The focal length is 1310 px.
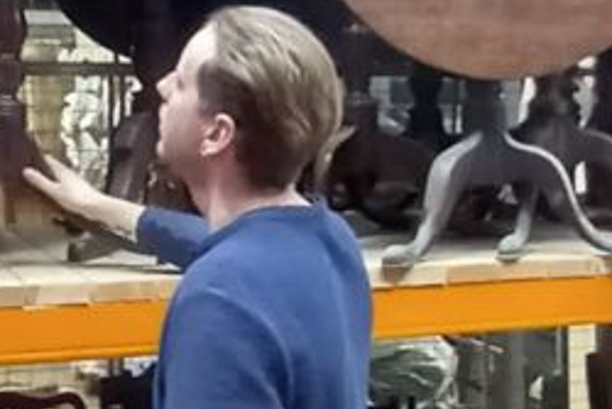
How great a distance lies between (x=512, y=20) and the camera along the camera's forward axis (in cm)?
163

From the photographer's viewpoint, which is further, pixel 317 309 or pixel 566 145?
pixel 566 145

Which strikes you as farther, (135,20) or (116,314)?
(135,20)

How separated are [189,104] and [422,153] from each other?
819mm

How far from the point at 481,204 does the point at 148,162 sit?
638 millimetres

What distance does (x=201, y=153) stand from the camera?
1.17m

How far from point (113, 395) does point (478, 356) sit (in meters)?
1.54

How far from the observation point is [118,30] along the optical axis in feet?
7.08

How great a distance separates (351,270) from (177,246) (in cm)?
29

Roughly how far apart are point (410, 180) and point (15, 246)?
0.58 metres

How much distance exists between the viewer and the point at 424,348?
3.53m

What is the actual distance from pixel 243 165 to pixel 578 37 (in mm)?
666

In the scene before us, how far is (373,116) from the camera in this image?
192cm

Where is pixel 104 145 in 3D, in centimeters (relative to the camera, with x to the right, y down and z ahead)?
(-39, -11, 253)

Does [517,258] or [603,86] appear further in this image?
[603,86]

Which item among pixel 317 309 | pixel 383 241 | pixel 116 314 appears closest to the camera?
pixel 317 309

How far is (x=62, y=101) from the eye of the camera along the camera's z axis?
103 inches

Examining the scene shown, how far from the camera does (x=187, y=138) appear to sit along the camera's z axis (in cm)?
118

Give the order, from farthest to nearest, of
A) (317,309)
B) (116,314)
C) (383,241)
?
(383,241) → (116,314) → (317,309)

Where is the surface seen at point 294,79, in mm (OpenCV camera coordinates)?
(-10, -109, 1147)

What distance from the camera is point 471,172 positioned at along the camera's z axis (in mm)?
1717

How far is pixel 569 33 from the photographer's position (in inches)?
65.6

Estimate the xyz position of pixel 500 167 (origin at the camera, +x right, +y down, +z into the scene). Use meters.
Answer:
(0.26, -0.05, 1.74)
